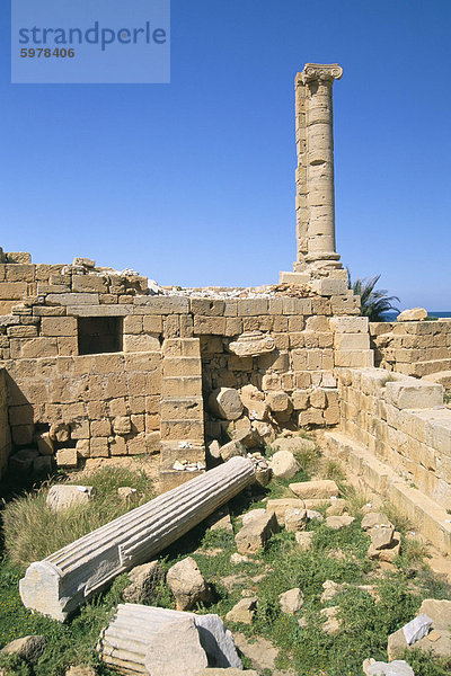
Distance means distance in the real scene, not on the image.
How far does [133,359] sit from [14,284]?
2437mm

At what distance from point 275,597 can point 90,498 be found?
2.79 m

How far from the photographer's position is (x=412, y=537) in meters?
5.14

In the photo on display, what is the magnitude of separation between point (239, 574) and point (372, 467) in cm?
252

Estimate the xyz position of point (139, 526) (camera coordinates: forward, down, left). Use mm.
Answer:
(5348, 2088, 954)

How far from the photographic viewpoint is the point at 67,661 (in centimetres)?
377

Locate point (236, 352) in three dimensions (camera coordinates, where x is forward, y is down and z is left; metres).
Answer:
(8.64, 0.25, -0.19)

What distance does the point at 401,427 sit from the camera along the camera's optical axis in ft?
20.4

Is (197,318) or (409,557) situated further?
(197,318)

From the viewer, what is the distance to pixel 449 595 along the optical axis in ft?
13.9

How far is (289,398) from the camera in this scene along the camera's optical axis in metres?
8.91

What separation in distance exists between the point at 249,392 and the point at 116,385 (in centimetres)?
239

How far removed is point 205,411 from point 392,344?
406 centimetres

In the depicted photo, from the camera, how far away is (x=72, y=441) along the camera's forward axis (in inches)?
312

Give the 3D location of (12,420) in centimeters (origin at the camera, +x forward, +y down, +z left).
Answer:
(757, 130, 332)

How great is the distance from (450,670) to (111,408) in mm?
5851

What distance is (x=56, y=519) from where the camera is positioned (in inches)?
221

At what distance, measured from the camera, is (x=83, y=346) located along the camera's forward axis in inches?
373

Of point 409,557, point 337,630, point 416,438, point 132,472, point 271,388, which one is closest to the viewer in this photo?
point 337,630

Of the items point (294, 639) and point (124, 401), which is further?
point (124, 401)

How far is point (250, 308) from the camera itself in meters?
8.80

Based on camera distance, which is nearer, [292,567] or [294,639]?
[294,639]

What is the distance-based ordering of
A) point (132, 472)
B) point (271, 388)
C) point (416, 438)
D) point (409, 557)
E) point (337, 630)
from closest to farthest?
point (337, 630) → point (409, 557) → point (416, 438) → point (132, 472) → point (271, 388)
